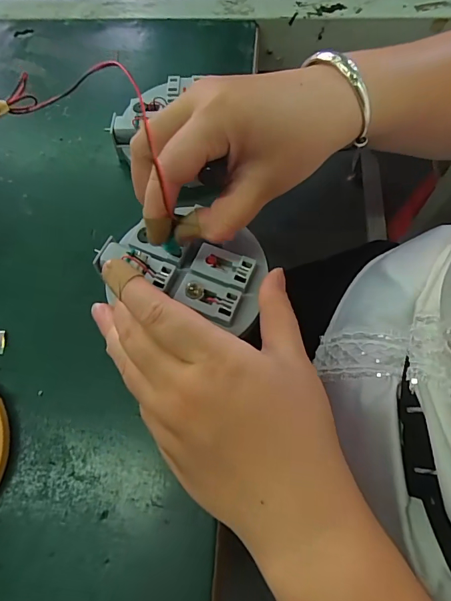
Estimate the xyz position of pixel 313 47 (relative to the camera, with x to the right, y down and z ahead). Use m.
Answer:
(0.092, -0.266, 0.403)

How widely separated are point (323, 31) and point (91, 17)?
0.244 m

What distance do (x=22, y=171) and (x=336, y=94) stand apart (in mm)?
246

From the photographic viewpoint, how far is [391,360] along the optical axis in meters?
0.298

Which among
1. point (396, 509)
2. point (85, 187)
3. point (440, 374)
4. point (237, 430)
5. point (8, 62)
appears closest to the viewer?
point (237, 430)

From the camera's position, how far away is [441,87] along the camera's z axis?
0.854 ft

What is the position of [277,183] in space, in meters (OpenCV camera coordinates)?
(0.027, -0.064, 0.215)

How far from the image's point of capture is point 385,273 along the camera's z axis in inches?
13.34

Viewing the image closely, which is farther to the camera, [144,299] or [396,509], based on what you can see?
[396,509]

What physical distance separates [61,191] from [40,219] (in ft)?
0.094

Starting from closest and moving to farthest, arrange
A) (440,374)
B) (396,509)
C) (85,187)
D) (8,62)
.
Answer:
(440,374)
(396,509)
(85,187)
(8,62)

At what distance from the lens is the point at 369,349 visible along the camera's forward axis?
0.312 meters

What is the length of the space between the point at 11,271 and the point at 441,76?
12.49 inches

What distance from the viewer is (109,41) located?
37.5 cm

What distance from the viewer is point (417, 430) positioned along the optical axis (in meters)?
0.273

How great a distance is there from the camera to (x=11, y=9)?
0.401 m

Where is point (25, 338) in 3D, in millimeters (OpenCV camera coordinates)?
(-132, 24, 259)

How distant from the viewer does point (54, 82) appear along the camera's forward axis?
357 millimetres

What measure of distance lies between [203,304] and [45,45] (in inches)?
13.28

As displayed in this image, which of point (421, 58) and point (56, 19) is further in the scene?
point (56, 19)

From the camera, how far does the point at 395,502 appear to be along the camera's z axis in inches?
10.50

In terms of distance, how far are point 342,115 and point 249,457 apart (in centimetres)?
18.0

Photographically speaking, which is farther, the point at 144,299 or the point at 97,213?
the point at 97,213
